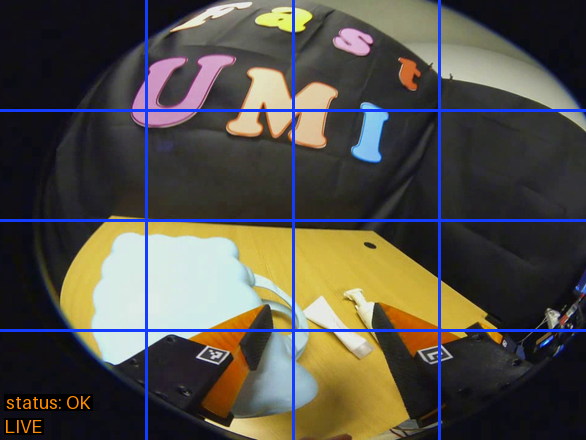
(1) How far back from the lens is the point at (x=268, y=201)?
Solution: 65.6 centimeters
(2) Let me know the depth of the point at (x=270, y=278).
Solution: 40.6 centimeters
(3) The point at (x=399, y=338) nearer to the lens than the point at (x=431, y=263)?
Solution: yes
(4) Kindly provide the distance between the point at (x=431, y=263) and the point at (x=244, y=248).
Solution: 79.5 centimeters
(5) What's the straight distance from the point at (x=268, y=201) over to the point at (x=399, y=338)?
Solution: 61.3 centimeters
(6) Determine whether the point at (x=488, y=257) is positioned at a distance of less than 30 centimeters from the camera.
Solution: no
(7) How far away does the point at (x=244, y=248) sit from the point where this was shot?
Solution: 51.8 centimeters
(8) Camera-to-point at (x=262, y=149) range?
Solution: 56.6 centimeters
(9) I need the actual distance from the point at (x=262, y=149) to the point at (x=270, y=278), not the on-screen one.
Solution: 42.3 centimeters
